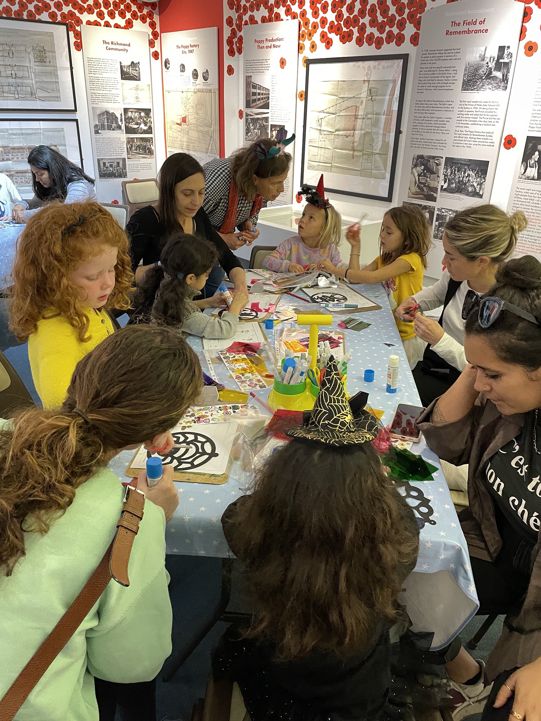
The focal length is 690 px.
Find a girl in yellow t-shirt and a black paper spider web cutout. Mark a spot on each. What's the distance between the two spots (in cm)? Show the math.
Girl in yellow t-shirt: pixel (67, 290), depth ≈ 165.8 cm
Black paper spider web cutout: pixel (190, 454), depth ≈ 162.9 cm
Gap in the image plane ≈ 49.3 cm
Depth gap = 165.8 − 162.9 = 2.9 cm
Distance = √(gap in the image plane² + depth gap²) = √(49.3² + 2.9²) = 49.4 cm
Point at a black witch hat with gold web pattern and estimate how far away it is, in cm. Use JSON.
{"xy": [335, 416], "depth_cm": 122.6}
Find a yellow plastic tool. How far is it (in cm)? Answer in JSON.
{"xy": [313, 332], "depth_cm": 180.8}
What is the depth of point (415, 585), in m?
1.50
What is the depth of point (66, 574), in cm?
108.4
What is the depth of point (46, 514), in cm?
108.3
